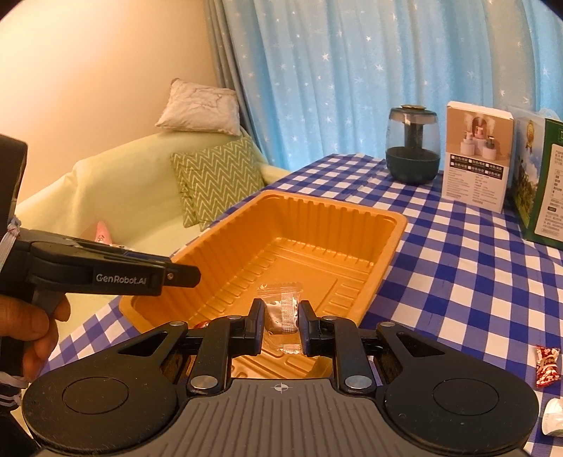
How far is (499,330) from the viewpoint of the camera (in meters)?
0.197

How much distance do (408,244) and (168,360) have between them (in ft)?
1.141

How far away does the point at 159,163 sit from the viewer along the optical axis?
115.3 centimetres

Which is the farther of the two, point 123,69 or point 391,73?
point 123,69

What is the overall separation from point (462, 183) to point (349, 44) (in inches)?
26.33

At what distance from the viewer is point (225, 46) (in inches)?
45.34

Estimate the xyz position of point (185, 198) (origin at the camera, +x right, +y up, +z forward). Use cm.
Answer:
(-46.4, 22.3, 121.8)

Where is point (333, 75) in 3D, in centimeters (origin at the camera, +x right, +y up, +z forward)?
(19.6, 62.7, 82.8)

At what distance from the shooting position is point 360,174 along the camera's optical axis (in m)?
0.589

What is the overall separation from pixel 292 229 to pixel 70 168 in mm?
1340

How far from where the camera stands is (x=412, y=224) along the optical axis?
1.258 feet

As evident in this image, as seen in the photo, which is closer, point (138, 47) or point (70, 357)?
point (70, 357)

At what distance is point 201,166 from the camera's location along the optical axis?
1.144 meters

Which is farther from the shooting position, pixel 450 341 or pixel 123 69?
pixel 123 69

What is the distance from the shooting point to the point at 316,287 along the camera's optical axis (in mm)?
307

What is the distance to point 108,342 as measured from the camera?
0.884 ft

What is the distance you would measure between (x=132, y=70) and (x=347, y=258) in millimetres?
1524
